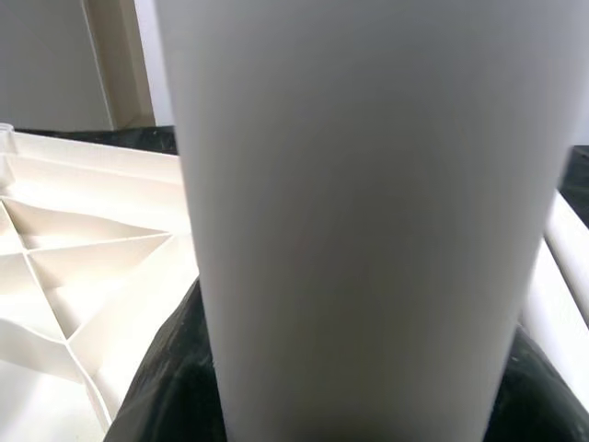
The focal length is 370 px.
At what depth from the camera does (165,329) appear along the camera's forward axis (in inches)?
2.68

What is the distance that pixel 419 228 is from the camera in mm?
50

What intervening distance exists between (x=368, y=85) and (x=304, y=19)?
10 mm

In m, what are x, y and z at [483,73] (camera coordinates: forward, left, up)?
(0.044, -0.023, 0.017)

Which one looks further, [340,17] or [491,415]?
[491,415]

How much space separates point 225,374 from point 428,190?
0.042 m

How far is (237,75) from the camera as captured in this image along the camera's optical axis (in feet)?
0.149

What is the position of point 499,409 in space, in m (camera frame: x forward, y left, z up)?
(0.062, -0.034, -0.032)

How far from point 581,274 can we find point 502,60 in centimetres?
22.9

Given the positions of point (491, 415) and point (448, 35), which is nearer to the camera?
point (448, 35)

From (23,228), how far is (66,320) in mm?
144

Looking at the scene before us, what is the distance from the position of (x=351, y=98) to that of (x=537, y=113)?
0.024 metres

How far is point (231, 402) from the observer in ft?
0.199

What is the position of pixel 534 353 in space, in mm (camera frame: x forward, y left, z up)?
(62, -41, -23)

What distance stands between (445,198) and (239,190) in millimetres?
27

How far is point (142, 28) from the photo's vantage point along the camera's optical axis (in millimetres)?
448

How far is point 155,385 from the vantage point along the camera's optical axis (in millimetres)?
57

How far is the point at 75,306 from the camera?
218 millimetres

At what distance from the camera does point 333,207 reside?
49 millimetres

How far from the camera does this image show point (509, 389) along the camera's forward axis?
0.198 ft
